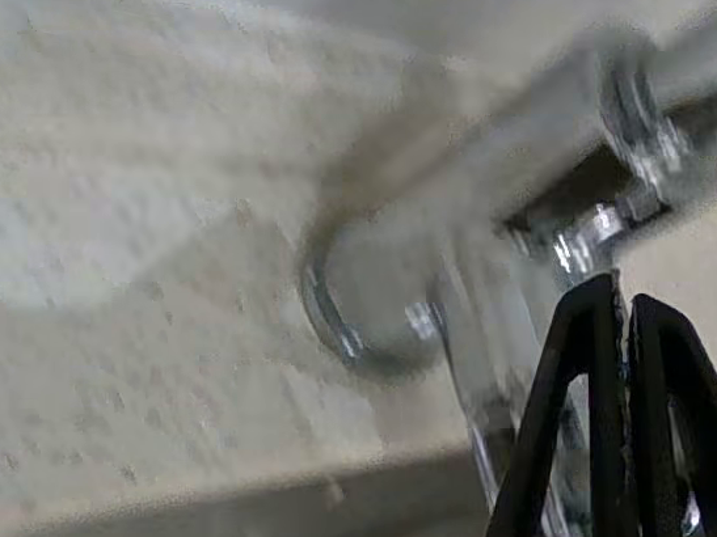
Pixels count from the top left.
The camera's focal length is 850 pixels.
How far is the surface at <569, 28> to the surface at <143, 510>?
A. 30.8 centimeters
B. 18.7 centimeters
B.
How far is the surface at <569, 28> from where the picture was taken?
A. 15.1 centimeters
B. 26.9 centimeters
B.
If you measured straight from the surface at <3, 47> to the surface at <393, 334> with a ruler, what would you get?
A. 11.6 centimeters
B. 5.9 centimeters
A.
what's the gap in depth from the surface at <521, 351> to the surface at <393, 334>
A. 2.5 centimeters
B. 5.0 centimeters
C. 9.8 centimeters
B.
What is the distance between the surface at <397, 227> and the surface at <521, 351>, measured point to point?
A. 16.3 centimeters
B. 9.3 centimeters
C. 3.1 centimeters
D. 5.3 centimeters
D.
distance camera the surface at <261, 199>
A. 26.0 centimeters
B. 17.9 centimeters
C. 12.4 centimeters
A.
